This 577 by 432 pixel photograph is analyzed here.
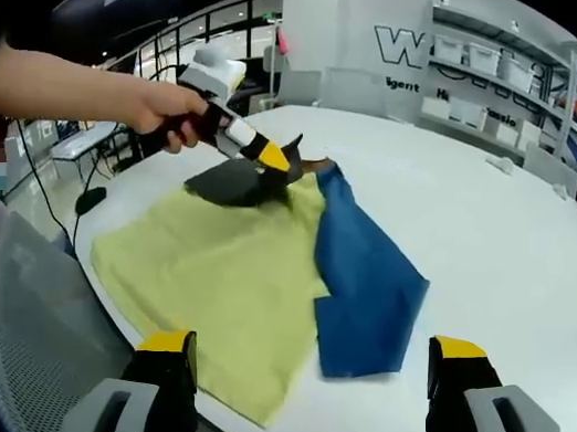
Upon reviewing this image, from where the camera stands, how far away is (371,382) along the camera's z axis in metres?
0.154

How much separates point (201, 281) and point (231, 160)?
336 millimetres

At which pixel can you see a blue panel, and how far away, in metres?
(364, 274), 0.253 metres

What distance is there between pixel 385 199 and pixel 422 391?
323 mm

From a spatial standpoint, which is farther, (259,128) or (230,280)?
(259,128)

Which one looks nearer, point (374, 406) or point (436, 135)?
point (374, 406)

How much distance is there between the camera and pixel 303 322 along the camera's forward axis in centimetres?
20.9

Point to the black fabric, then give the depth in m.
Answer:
(230, 180), 0.436 m

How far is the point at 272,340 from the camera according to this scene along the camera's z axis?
0.194m

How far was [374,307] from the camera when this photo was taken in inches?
8.40

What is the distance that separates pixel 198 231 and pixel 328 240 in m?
0.188

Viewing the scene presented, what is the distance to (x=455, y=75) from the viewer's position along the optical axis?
1.689m

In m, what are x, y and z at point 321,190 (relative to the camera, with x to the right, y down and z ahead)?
(0.057, -0.045, 0.406)

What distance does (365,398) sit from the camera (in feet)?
0.472

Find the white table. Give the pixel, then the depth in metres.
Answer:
(492,230), 0.317 metres

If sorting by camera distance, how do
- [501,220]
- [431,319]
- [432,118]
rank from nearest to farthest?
1. [431,319]
2. [501,220]
3. [432,118]

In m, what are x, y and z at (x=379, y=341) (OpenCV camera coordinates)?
(0.081, 0.114, 0.178)

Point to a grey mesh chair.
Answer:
(39,328)

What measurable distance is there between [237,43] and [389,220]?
4.267 m

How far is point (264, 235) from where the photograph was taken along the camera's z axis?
0.314 m

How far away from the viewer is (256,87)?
7.813 feet
